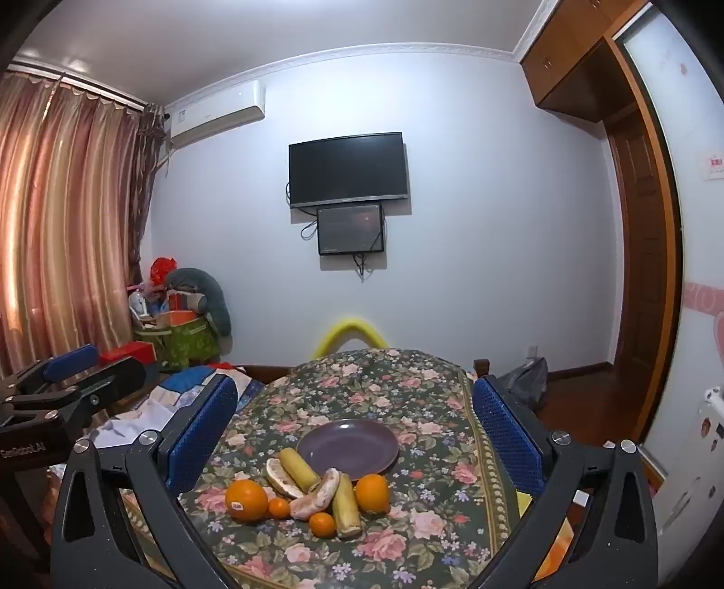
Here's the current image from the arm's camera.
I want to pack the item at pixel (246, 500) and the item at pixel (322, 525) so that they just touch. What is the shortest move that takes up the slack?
6.5 centimeters.

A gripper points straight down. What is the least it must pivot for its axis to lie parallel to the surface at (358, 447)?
84 deg.

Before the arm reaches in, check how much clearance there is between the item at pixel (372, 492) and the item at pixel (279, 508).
9.8 centimeters.

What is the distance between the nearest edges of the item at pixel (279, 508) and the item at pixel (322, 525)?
4.4 centimeters.

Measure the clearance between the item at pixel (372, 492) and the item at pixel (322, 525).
4.8 centimeters.

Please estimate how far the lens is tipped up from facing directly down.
84 deg.

